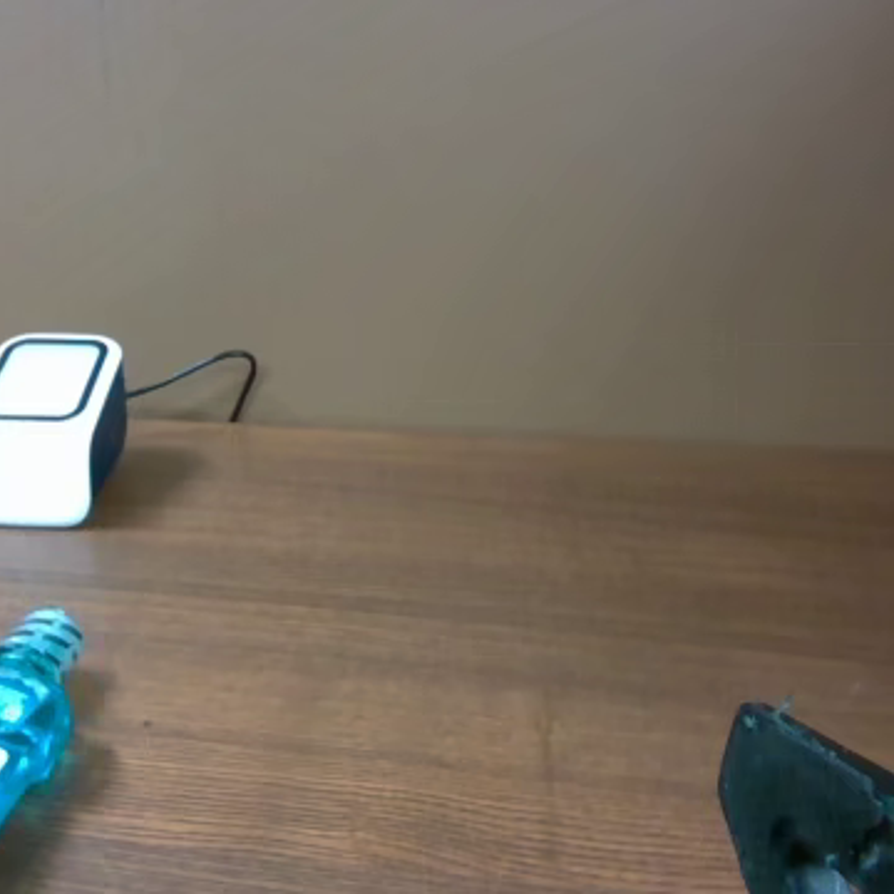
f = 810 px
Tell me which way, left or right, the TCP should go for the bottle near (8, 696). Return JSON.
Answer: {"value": "left"}
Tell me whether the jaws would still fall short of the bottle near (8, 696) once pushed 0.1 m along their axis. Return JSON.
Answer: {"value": true}
